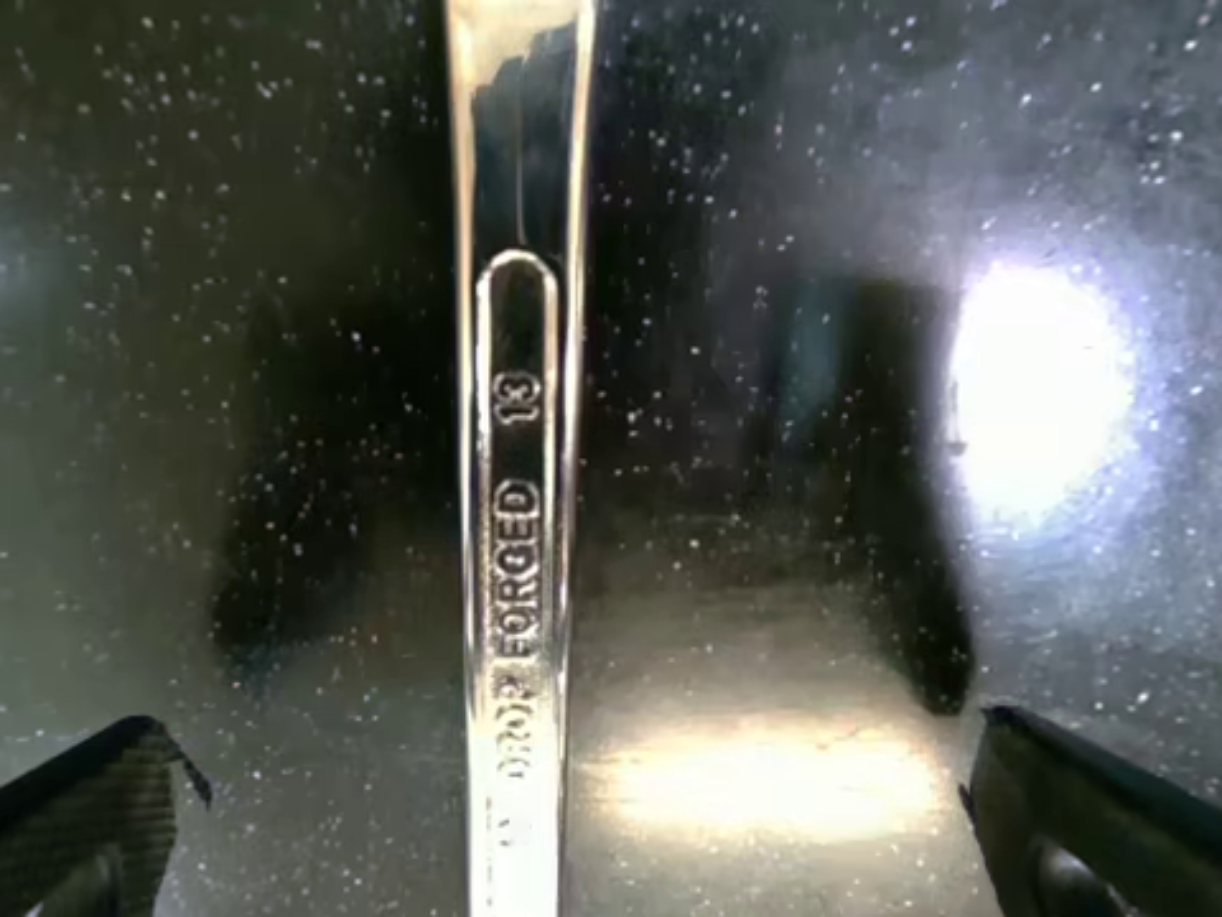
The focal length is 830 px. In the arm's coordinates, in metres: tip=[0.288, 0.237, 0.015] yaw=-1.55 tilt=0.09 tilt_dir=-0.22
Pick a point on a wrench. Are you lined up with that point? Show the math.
Wrench: at (523, 513)
Spot straight below the gripper: (557, 720)
Error right in the picture ≈ -0.003 m
Error up in the picture ≈ 0.029 m
Picture right, in the arm's axes = (cos(yaw), sin(yaw)) = (cos(-1.55), sin(-1.55)) = (0.021, -1.000)
Picture up, in the arm's axes = (-sin(yaw), cos(yaw)) = (1.000, 0.021)
Move = error right * picture right + error up * picture up = -0.003 * (0.021, -1.000) + 0.029 * (1.000, 0.021) = (0.029, 0.004) m
Target = tip + move = (0.288, 0.237) + (0.029, 0.004) = (0.317, 0.241) m
Distance to move = sqrt(0.029^2 + 0.004^2) = 0.029 m
Lined up (within 0.02 m)? 0.029 >= 0.02, so no
